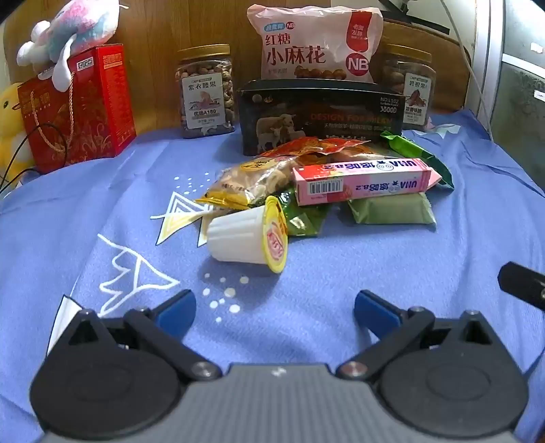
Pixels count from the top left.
Do you think the point at (72, 200) or the point at (318, 185) is closer to the camera?
=> the point at (318, 185)
Do you think the point at (259, 141) or the point at (432, 285) is closer to the camera?
=> the point at (432, 285)
Do you think the point at (216, 275) or the point at (336, 320) is closer to the camera?
=> the point at (336, 320)
Distance from camera to the point at (304, 110): does it exceed 10cm? Return a boolean.
=> true
